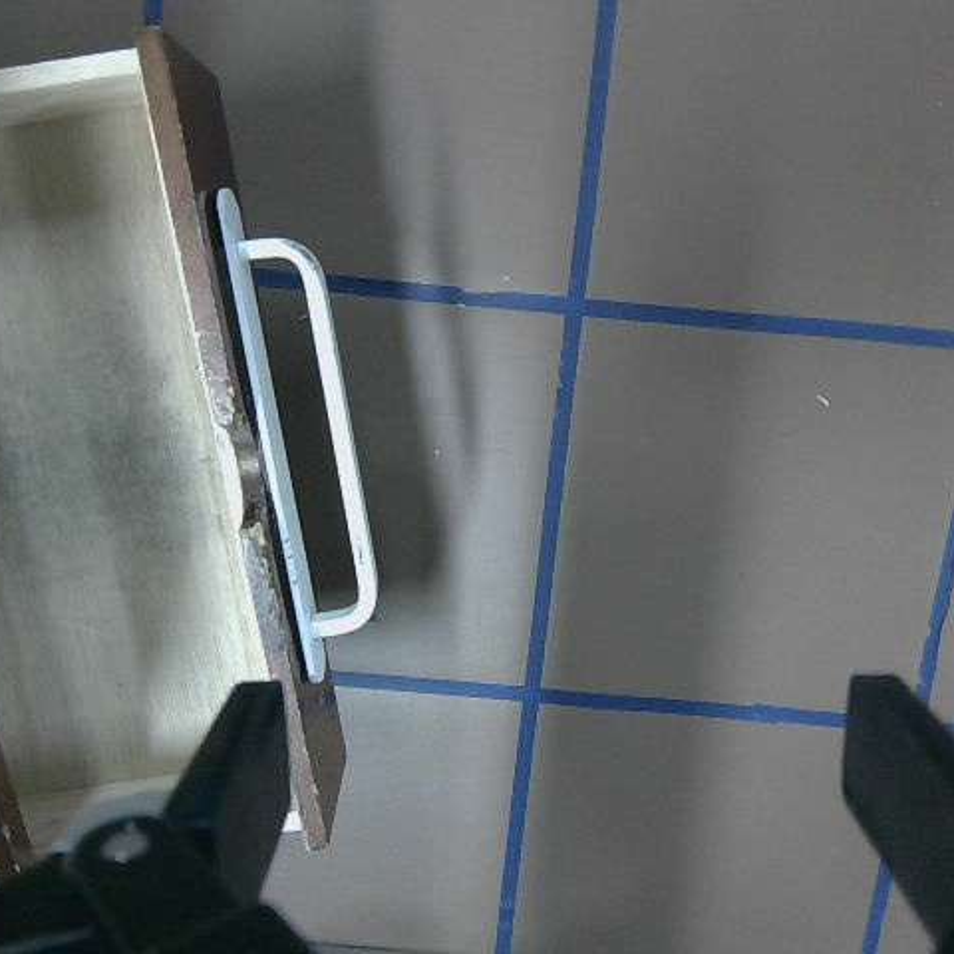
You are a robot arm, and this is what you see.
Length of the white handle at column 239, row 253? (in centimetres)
16
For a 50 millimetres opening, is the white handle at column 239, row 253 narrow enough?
Yep.
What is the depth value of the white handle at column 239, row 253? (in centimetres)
36
